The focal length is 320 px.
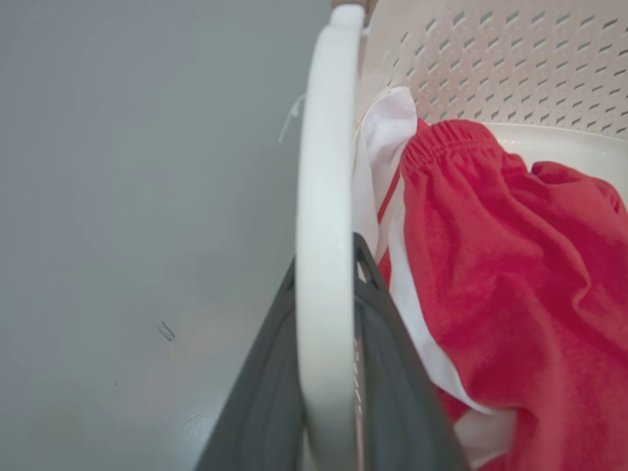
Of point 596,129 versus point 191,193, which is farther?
point 191,193

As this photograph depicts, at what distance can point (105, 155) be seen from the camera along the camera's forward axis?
374 millimetres

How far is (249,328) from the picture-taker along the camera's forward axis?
361mm

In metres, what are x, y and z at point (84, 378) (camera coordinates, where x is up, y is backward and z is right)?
(-0.155, -0.347, -0.248)

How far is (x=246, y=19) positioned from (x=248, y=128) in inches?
5.84

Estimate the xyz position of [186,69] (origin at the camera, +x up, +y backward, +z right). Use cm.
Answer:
(20.6, -38.9, -15.8)

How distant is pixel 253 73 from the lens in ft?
1.287

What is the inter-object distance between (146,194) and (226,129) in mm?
120

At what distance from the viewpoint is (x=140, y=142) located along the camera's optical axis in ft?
1.239

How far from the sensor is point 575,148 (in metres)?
0.219

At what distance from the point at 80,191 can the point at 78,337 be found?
0.164m

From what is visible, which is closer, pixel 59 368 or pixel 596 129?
pixel 596 129

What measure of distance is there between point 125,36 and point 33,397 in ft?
1.425

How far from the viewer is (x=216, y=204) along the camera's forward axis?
1.229 feet

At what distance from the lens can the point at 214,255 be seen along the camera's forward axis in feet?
1.210

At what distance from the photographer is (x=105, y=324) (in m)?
0.354

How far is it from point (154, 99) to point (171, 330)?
0.274 m

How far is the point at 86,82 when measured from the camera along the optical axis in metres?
0.382

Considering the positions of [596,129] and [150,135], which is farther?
[150,135]

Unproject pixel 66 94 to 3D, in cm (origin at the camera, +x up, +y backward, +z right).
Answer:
(17.2, -37.9, -30.1)
